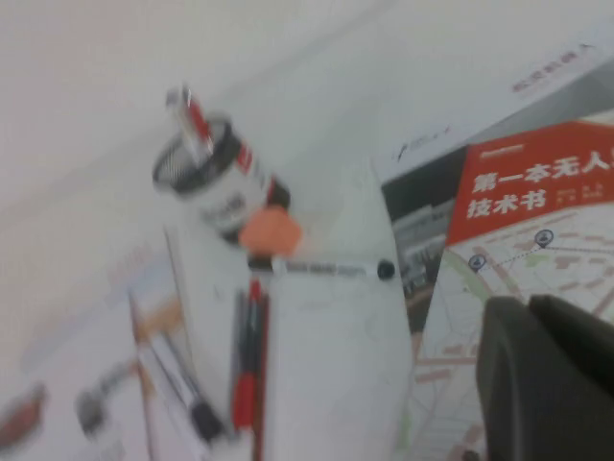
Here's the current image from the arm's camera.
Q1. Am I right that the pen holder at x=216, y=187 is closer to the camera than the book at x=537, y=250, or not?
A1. no

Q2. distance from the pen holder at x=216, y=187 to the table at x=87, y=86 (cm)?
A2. 41.5 cm

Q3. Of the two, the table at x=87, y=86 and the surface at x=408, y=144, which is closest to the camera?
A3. the surface at x=408, y=144

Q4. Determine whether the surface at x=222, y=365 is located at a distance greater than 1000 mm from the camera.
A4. no

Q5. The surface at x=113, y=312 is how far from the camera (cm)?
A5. 62.5 cm

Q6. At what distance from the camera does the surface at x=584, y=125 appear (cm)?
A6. 37.7 cm

